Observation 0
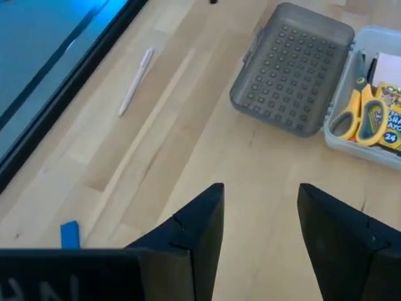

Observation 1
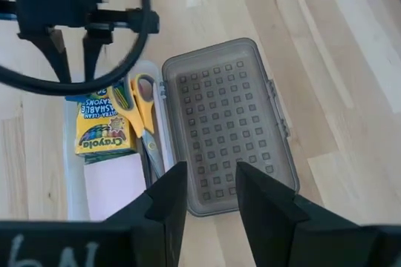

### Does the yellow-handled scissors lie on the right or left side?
left

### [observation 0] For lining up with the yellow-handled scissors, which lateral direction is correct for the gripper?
right

